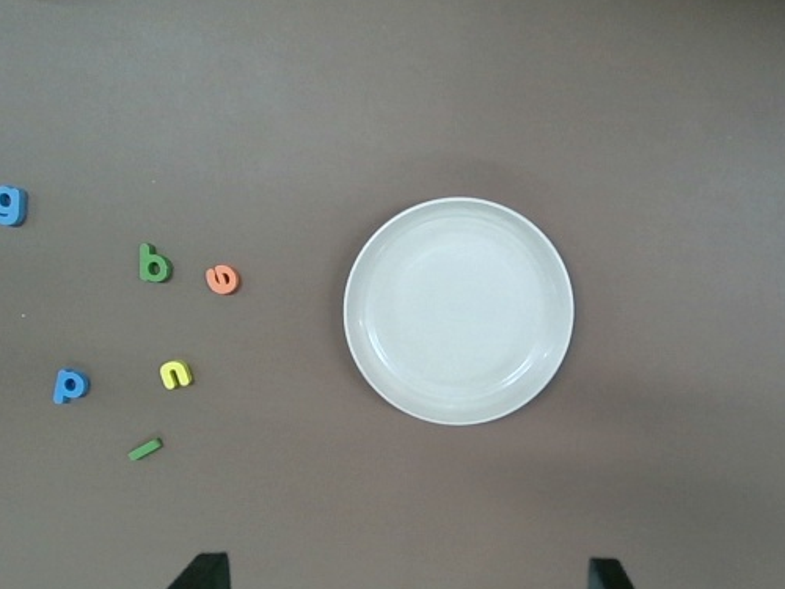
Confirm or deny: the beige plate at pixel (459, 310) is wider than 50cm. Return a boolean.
false
